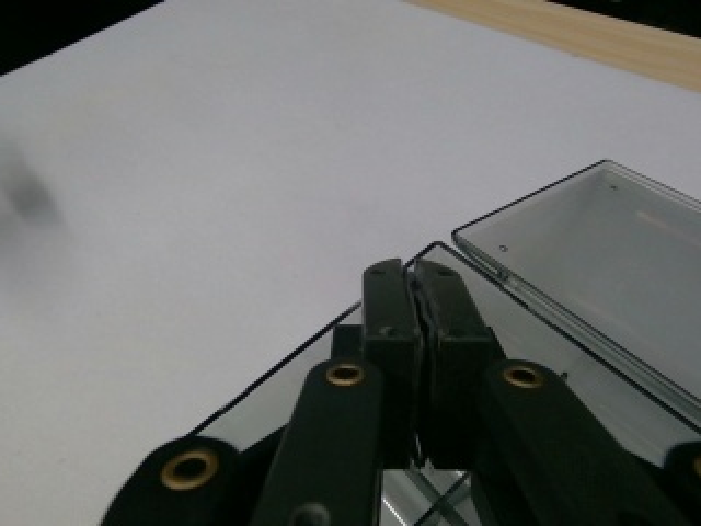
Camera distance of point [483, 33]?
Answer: 34.0 centimeters
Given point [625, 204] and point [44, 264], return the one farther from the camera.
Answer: Point [44, 264]
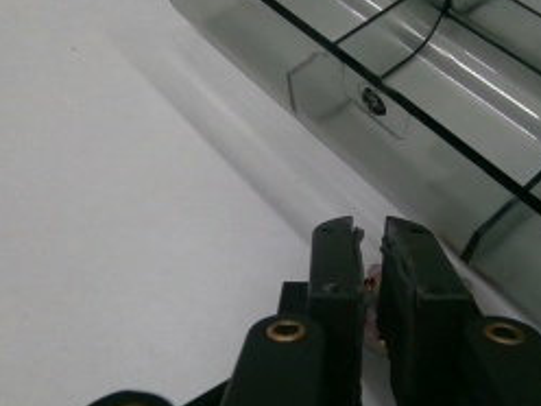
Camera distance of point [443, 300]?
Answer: 6.5 centimeters
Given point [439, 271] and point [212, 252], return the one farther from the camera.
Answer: Point [212, 252]
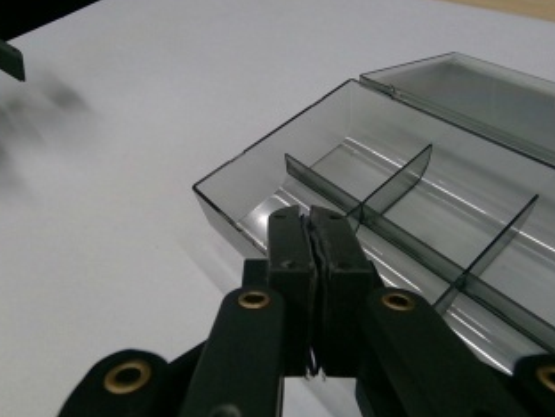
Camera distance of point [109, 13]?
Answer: 50.9 centimeters
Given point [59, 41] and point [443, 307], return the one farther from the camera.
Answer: Point [59, 41]
